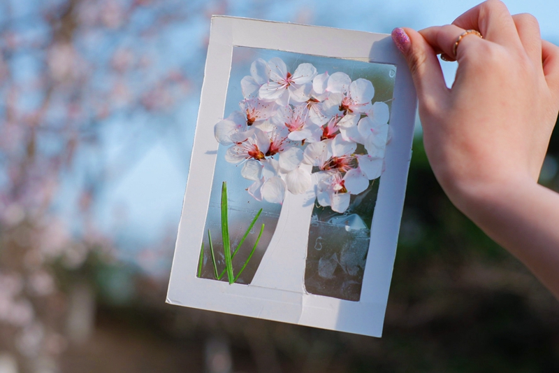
> How long is the green grass blade at column 226, row 234 in reality? I need it in cm.
approx. 5.9 centimetres
> The white paper frame at column 205, row 167 width? I need it in cm.
approx. 12.4 centimetres
> check: width of the handmade card at column 295, row 176 < 27 centimetres? (yes/no)
yes
> How wide do my fingers need to spread to hold the flower cluster at column 305, row 133? I need it in cm.
approx. 9.6 centimetres
> How long does the white flower petal at column 230, row 127 measure from end to end? I need it in cm.
approx. 2.1 centimetres
